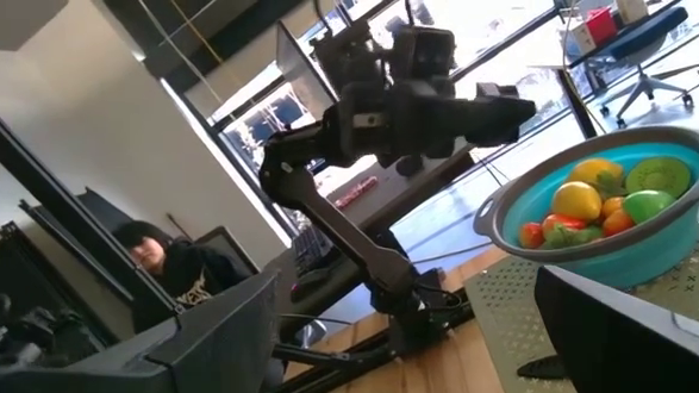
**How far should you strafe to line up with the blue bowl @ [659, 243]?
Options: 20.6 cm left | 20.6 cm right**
20.6 cm right

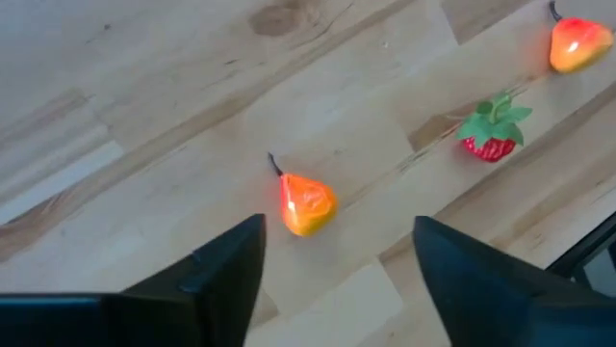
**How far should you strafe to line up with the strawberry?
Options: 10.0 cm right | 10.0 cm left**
10.0 cm right

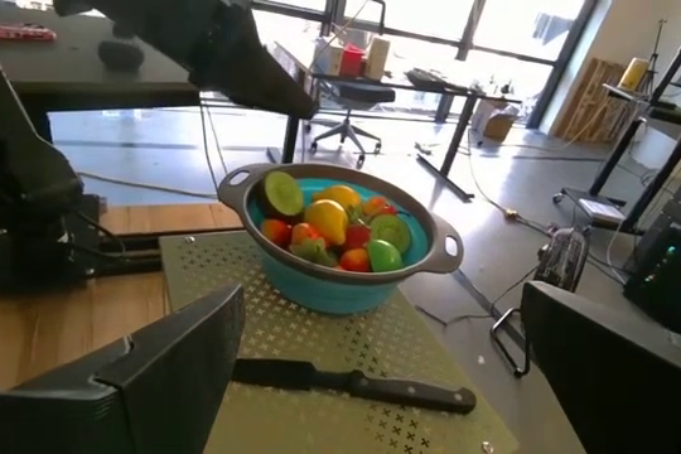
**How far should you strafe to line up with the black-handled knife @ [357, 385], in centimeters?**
0.7 cm left.

